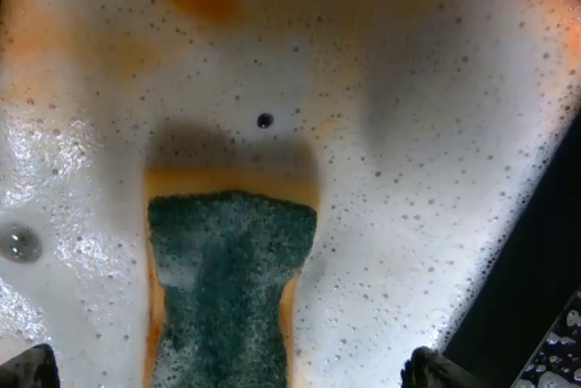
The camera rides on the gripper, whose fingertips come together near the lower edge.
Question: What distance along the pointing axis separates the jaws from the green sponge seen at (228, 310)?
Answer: Roughly 36 millimeters.

